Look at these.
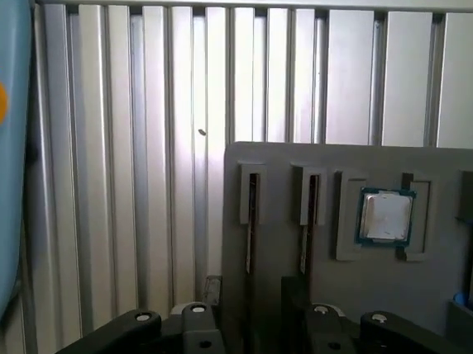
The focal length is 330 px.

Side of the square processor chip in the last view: right.
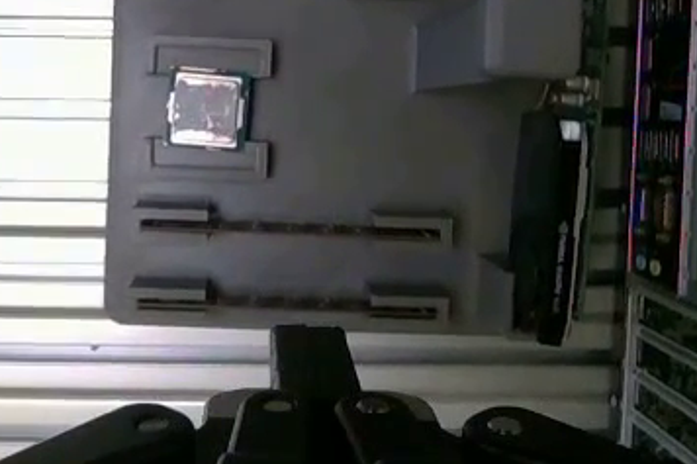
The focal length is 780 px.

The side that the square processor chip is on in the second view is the left.
